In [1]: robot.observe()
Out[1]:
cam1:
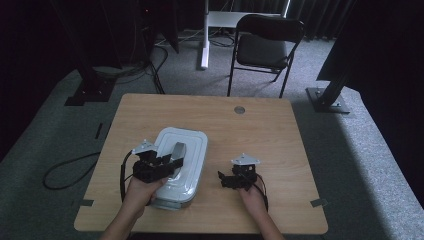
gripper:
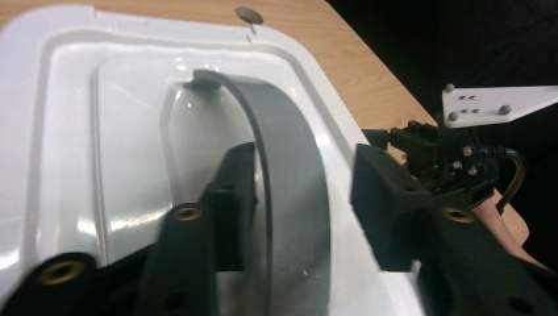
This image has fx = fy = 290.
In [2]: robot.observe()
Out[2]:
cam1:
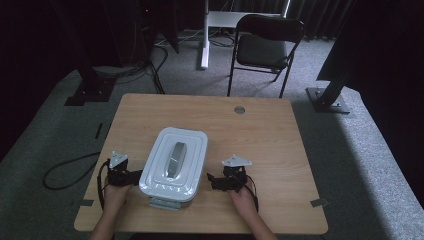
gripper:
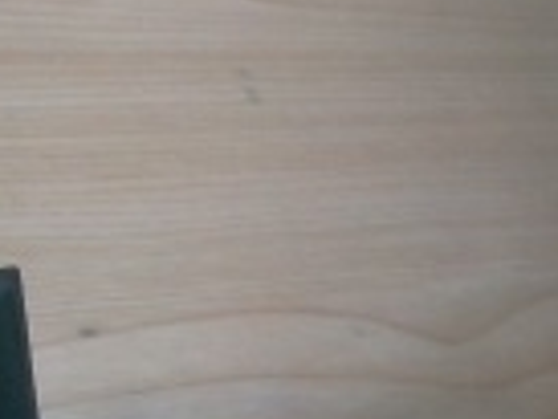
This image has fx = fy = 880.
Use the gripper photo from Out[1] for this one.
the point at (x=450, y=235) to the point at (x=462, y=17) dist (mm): 986
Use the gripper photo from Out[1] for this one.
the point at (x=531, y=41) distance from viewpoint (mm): 735
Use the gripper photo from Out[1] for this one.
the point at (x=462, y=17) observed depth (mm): 808
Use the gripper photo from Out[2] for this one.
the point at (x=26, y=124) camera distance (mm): 190
